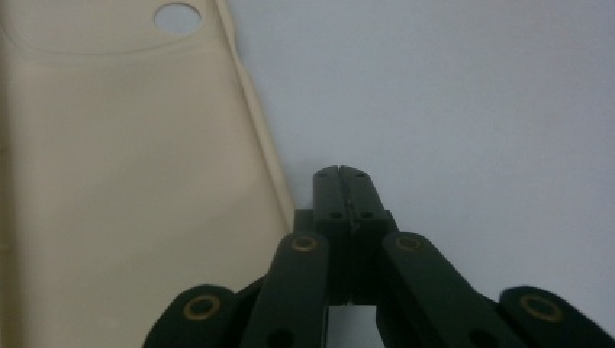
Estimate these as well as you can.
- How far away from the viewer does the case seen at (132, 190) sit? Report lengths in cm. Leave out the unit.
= 8.8
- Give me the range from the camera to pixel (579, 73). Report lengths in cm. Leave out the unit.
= 17.1
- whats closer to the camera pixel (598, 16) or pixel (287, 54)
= pixel (287, 54)
